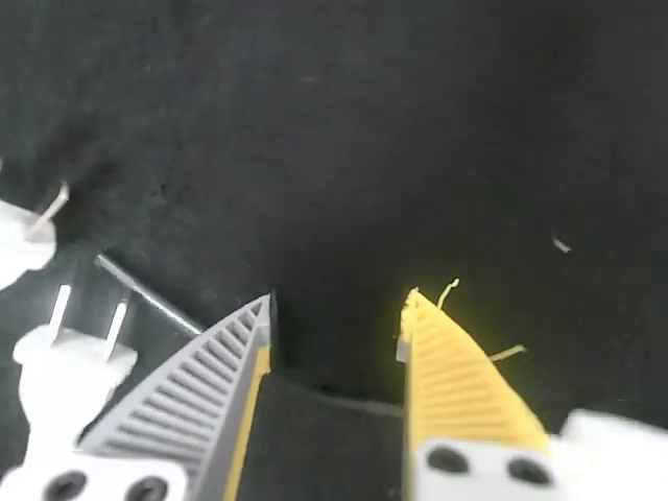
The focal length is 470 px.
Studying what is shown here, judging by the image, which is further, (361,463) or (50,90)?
(361,463)

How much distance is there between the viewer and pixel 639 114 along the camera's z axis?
12.6 centimetres

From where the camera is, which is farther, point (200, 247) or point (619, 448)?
point (619, 448)

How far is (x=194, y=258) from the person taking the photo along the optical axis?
0.386 ft

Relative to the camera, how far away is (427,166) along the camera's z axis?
0.121 metres

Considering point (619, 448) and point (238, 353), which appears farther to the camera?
point (619, 448)

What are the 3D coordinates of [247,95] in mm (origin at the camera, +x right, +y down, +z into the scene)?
(-18, -35, 113)

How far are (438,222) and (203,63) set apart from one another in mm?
70

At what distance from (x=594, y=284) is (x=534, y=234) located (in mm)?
23

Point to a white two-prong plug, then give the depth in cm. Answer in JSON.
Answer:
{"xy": [61, 361], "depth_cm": 10.6}

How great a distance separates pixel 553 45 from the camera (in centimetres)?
12.0

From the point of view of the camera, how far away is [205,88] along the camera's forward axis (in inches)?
4.41

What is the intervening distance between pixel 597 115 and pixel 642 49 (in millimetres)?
21

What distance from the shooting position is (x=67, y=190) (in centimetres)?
11.1

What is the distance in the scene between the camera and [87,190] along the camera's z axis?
0.112 meters

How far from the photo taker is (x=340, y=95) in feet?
0.380

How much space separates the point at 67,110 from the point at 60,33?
17mm

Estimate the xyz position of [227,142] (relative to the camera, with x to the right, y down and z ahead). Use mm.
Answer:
(-23, -24, 114)
